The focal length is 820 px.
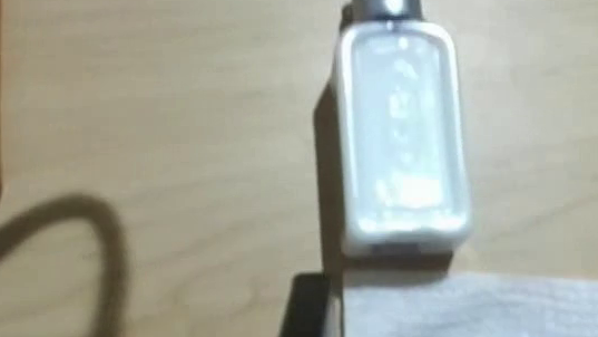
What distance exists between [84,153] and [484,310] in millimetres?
111

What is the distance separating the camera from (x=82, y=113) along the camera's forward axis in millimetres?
222

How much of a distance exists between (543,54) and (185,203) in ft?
0.356

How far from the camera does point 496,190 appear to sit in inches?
8.58

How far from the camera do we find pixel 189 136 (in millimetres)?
221

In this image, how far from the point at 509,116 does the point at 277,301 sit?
0.082m

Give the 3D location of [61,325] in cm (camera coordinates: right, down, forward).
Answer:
(-5.7, 3.8, 20.6)

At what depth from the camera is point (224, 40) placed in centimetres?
22.9

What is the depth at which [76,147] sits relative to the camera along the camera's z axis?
219mm

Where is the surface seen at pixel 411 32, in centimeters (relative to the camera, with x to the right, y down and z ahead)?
(2.8, -3.3, 20.3)

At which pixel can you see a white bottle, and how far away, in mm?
[403, 136], 196 mm

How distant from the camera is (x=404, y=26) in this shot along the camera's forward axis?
0.669 feet

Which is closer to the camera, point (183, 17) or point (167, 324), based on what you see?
point (167, 324)

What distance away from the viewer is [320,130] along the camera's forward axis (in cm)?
22.2

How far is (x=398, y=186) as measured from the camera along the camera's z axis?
0.633 ft

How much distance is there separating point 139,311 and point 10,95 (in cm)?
6.6
